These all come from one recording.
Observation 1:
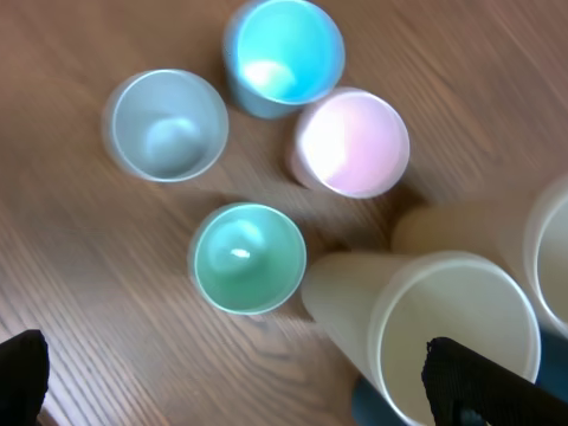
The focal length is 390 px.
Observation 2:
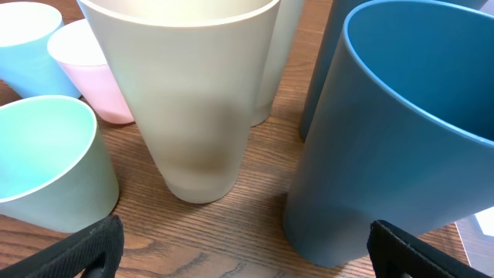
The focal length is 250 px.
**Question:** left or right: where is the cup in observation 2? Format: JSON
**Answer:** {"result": "left"}

